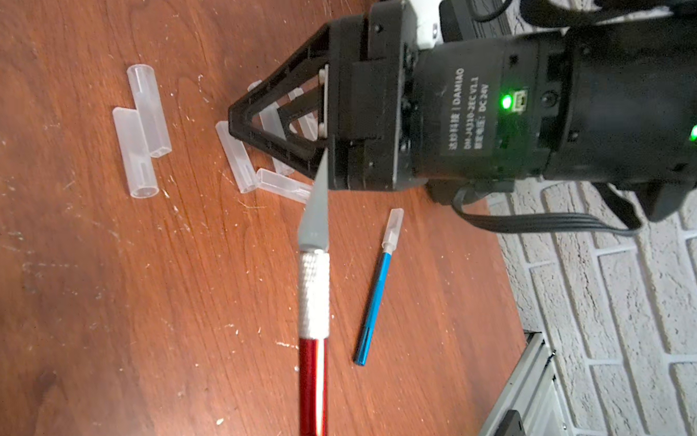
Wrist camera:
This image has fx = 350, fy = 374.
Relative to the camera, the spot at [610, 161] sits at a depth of 6.3 inches.
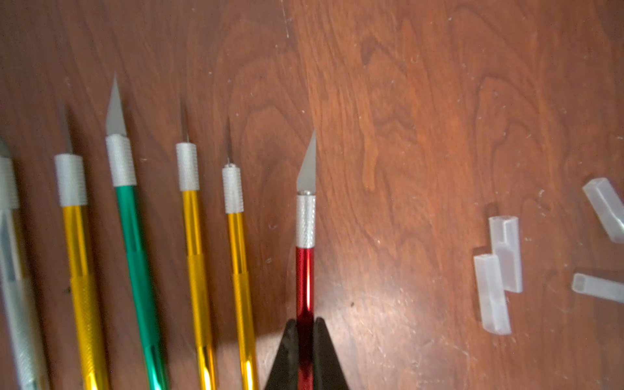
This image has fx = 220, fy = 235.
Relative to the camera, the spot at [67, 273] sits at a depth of 3.9 inches.
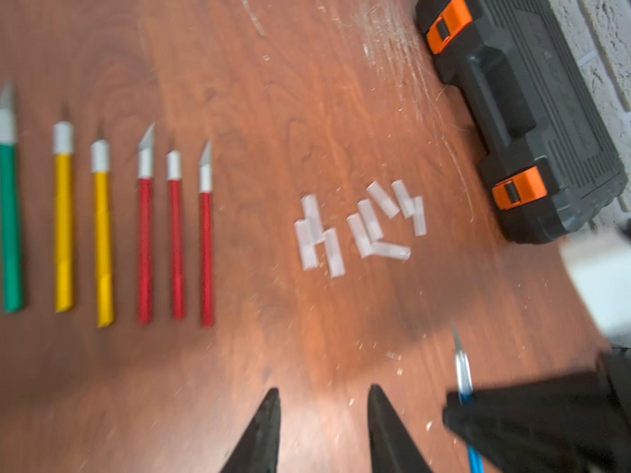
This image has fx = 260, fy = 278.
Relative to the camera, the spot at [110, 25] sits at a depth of 8.9 inches.
